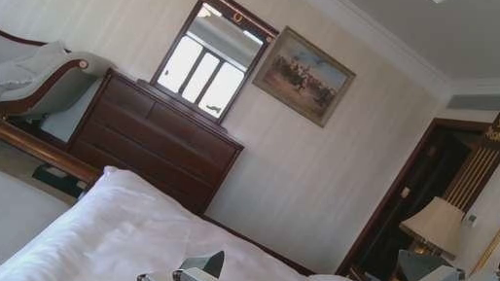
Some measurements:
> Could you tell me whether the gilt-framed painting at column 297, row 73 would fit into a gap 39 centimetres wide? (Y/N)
N.
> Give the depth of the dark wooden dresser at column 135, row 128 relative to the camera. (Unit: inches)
112.6 inches.
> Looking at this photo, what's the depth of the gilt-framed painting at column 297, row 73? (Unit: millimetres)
3493 millimetres.
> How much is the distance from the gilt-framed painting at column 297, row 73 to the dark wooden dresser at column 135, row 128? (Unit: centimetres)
148.6 centimetres.
